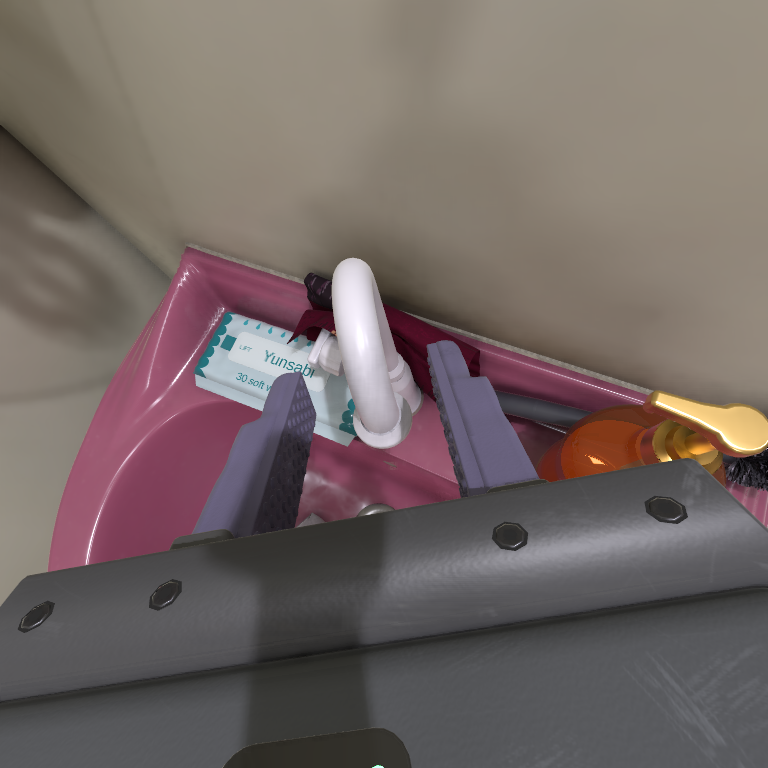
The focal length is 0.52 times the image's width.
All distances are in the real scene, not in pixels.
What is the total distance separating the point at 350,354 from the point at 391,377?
139 mm

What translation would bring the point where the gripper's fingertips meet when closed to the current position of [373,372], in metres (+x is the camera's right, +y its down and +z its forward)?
(0.002, -0.003, 0.001)

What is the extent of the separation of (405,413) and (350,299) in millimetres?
55

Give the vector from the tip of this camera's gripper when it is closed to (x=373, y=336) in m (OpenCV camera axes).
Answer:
(0.002, -0.016, 0.000)

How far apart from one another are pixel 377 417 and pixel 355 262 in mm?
64

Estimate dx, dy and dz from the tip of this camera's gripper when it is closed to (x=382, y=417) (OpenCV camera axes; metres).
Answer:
(0.005, 0.014, 0.012)

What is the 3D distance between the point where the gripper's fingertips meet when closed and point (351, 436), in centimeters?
21.1

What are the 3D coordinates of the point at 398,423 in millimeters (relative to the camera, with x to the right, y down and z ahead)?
(6, 17, 177)

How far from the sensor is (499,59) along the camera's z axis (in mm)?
135

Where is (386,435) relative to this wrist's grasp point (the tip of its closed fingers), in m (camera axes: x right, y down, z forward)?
(0.006, 0.023, 0.024)

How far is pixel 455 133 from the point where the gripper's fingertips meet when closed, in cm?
10.6

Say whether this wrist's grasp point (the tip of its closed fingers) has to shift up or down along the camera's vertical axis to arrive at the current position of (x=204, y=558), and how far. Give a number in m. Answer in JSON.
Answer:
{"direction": "down", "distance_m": 0.029}

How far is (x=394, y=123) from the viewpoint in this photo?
175 millimetres

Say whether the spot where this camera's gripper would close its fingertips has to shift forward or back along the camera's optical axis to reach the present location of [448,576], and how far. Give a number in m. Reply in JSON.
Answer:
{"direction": "back", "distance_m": 0.099}

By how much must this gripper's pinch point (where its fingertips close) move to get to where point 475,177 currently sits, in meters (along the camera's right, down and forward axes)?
(0.046, -0.090, 0.031)

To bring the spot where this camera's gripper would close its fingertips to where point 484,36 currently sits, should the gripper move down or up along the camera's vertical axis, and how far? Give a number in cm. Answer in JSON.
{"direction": "up", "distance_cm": 10.8}

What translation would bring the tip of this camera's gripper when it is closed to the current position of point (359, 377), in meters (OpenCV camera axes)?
(-0.004, -0.001, 0.001)

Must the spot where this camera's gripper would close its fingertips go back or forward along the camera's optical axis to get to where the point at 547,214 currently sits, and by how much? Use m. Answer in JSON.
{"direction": "forward", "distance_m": 0.033}

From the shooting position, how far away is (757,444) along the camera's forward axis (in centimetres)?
14.3

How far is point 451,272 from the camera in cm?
25.8
